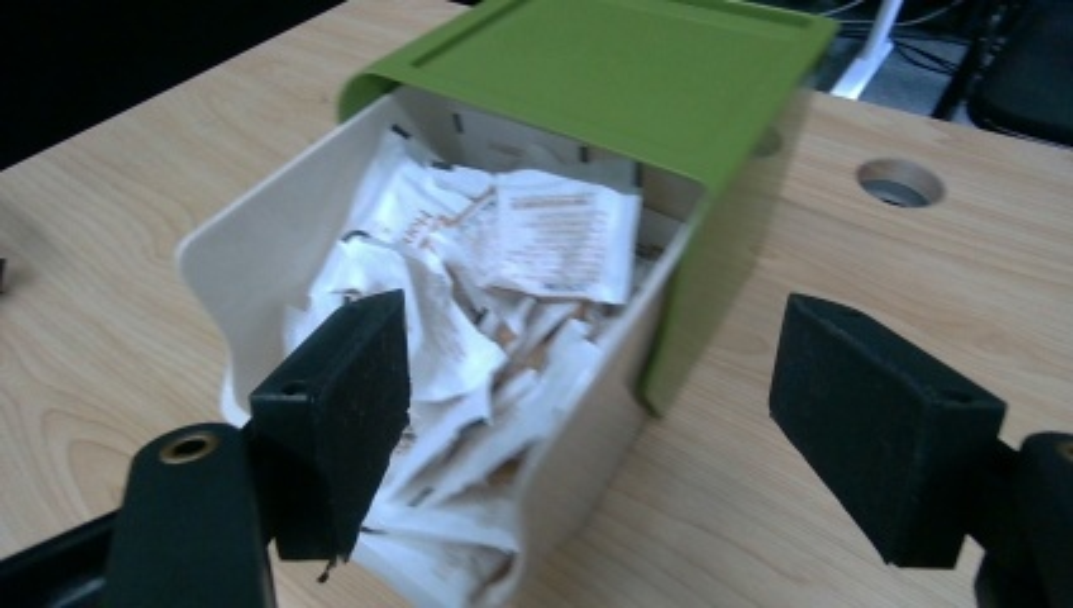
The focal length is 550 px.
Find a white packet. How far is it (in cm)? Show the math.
Location: (568, 221)
Endpoints: (556, 295), (570, 182)
Span in pixels = √((570 - 556)² + (295 - 182)²) = 114 px
True span ≈ 4.0 cm
Depth = focal length · true span / span in pixels = 550 · 4.0 / 114 = 19.3 cm
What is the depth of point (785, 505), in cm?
21.8
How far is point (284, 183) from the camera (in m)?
0.19
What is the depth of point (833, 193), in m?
0.34
